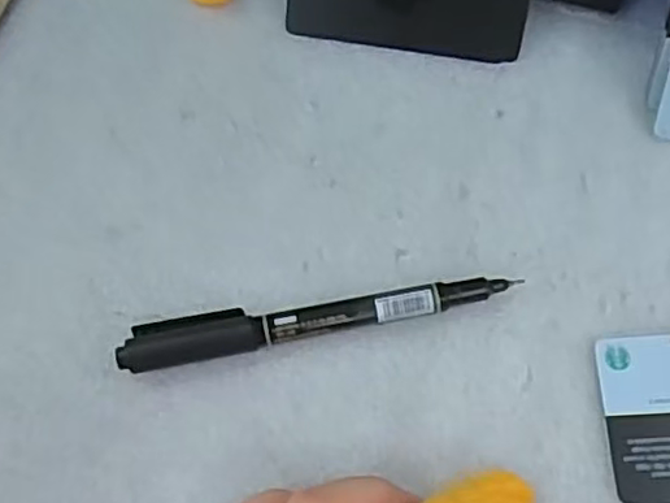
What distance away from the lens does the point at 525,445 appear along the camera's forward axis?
25.2 centimetres

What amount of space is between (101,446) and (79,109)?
0.410ft

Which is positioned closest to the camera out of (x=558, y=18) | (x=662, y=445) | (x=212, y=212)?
(x=662, y=445)

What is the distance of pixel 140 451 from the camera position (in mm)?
252

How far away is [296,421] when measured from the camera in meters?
0.255

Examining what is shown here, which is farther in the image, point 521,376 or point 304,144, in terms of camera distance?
point 304,144

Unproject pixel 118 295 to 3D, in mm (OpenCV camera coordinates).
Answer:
(-74, 15, 272)

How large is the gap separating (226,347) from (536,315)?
0.105 metres

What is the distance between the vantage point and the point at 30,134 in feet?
0.973

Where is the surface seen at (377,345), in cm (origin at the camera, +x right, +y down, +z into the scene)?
(1.4, 3.1, 26.4)

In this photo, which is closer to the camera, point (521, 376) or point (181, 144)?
point (521, 376)

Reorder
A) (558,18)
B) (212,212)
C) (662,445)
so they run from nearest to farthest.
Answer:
1. (662,445)
2. (212,212)
3. (558,18)

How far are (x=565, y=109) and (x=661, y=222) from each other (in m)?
0.055

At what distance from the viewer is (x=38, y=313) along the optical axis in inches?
10.64

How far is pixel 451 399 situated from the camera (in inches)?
10.13

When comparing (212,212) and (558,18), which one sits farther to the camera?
(558,18)

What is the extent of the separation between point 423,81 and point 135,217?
11.8cm

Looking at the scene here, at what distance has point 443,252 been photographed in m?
0.277

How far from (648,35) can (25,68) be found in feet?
0.778

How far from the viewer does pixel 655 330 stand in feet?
0.861

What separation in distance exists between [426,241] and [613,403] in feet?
0.271

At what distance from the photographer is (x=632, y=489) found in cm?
24.2

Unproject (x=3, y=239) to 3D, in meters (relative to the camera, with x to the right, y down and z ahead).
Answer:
(-0.117, -0.004, 0.282)
